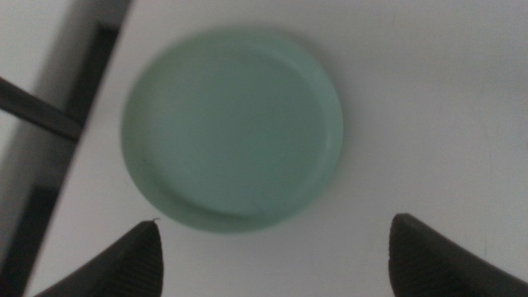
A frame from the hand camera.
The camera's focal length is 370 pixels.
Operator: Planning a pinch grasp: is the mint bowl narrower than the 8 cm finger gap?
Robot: no
